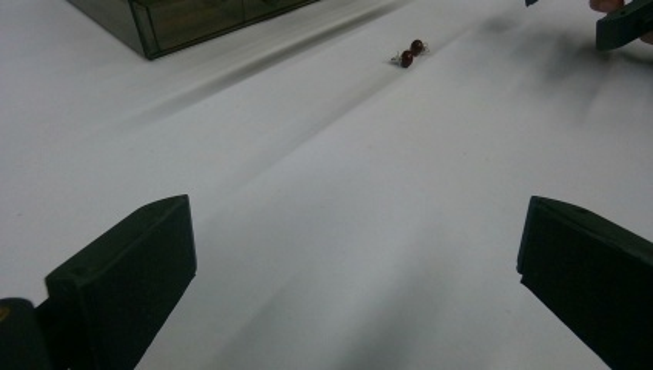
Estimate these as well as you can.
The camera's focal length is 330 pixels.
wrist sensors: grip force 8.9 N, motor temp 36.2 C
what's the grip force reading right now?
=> Grip force is 8.9 N.
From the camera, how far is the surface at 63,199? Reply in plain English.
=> Looks like 5.7 in.
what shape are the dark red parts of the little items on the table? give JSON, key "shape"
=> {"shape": "round"}
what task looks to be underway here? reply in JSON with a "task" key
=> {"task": "probably picking up the small dark red beaded items from the white surface, maybe to put them in the box"}
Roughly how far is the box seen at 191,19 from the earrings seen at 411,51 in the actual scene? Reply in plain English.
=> 6.3 in or so.
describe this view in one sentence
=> A dark gripper is open over a white surface with two small dark red beads that look like earrings, a dark greenish see-through box at the top left, and part of a hand and another dark gripper-like part at the top right.
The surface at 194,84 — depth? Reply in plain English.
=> It's roughly 8.2 in from the lens.
